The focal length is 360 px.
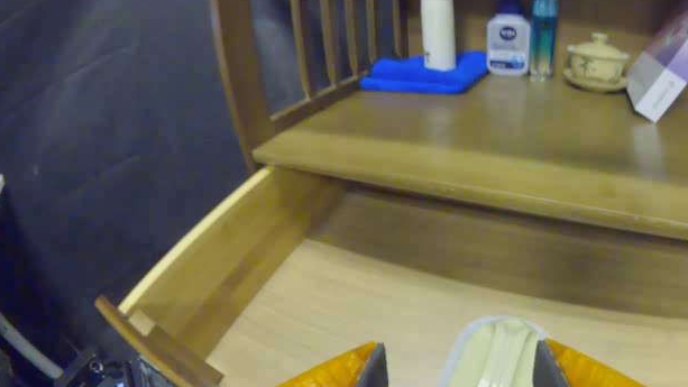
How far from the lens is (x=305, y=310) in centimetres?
30.5

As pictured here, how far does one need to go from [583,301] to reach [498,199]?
14.4 centimetres

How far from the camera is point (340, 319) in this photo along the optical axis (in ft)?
0.952

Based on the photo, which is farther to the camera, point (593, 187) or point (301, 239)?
point (301, 239)

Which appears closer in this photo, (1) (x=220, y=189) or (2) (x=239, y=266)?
(2) (x=239, y=266)

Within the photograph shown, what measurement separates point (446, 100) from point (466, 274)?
0.215 meters

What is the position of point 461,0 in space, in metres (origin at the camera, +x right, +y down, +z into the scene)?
(0.148, -0.335, 0.448)

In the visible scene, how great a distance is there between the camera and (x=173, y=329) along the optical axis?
0.245 meters

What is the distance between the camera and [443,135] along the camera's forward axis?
0.980ft

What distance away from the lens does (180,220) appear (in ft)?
3.826

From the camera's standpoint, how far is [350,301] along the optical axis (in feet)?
0.999

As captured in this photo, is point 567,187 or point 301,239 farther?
point 301,239

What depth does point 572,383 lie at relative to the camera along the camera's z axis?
85 mm

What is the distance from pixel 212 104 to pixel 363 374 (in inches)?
42.68

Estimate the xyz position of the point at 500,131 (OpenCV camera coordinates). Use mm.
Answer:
(132, -63, 289)

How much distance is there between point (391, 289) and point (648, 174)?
240 millimetres

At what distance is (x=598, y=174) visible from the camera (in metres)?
0.206

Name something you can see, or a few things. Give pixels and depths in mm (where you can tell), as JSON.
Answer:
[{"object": "clear wrapper", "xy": [491, 384]}, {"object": "blue cloth", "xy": [423, 75], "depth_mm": 408}, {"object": "white pump bottle", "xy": [438, 16], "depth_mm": 409}, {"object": "wooden drawer", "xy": [264, 243], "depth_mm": 338}, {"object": "saucer", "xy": [597, 88], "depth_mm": 341}]
